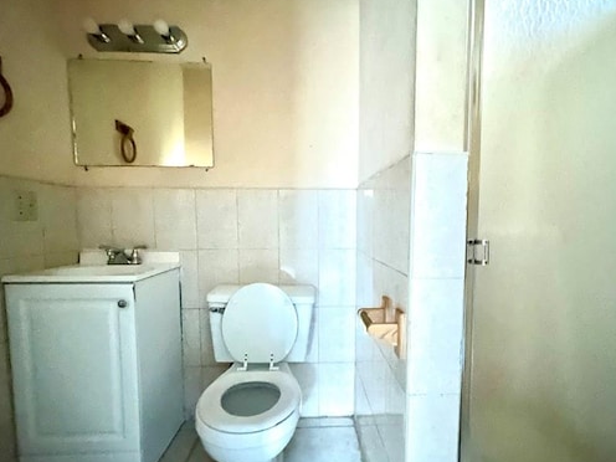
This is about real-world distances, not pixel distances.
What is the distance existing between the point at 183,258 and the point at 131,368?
590 millimetres

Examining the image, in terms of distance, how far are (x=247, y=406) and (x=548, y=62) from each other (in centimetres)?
161

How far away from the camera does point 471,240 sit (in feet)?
3.05

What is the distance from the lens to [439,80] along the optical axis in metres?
0.83

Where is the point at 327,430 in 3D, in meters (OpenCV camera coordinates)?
(0.10, 1.02, 1.68)

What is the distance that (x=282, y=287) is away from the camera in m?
1.73

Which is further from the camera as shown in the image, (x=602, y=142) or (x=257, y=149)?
(x=257, y=149)

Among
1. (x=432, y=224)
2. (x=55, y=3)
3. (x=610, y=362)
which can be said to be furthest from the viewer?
(x=55, y=3)

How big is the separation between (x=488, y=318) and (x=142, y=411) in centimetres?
135

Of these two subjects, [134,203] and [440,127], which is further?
[134,203]

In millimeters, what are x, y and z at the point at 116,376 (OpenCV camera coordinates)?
(-744, 575, 1351)

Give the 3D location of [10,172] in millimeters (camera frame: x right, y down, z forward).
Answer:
(-1197, -232, 1474)

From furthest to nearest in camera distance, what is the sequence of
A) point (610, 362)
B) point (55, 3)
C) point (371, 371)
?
1. point (55, 3)
2. point (371, 371)
3. point (610, 362)

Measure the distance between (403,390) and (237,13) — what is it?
71.4 inches

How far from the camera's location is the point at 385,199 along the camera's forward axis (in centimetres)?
113

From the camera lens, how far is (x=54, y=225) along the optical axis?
65.0 inches

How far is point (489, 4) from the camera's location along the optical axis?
92 cm

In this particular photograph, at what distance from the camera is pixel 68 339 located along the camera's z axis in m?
1.35

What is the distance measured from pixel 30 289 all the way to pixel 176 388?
30.5 inches

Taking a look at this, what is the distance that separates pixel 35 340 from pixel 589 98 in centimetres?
205

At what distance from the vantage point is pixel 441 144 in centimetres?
83

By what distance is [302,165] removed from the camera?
178cm
